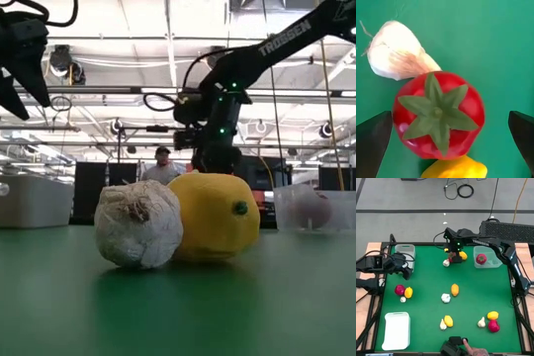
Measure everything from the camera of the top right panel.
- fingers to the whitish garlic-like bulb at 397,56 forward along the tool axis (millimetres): 20
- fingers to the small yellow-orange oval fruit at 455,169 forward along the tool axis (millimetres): 7
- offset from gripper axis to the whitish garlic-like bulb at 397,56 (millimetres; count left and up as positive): [+37, +38]
